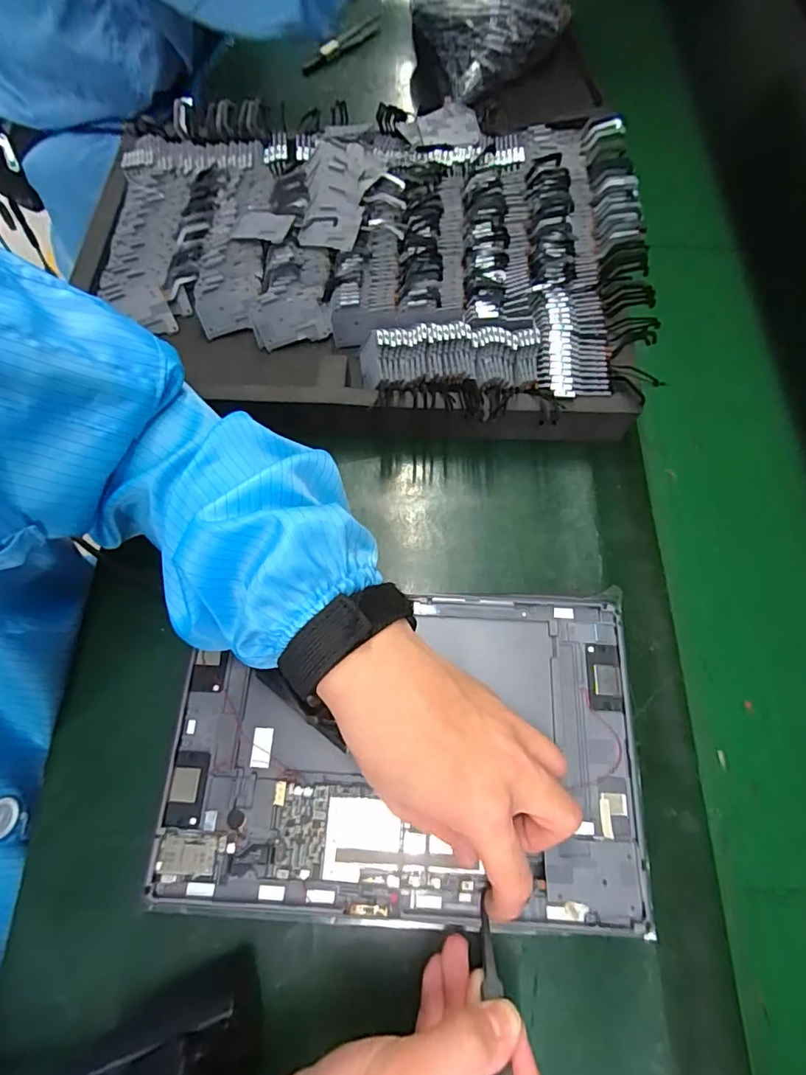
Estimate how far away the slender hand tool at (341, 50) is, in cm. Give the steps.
Edges: (302, 69), (380, 23)
Real size parallel to the image plane ≈ 10.1 cm
Apparent size = sqrt((380 - 302)^2 + (69 - 23)^2) = 91 px
Focal length ≈ 500 px
Distance from the camera = focal length * real size / apparent size = 500 * 10.1 / 91 = 55.5 cm
